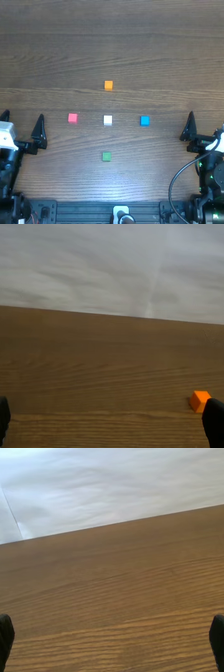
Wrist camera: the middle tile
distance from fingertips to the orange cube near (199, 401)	11.8 in
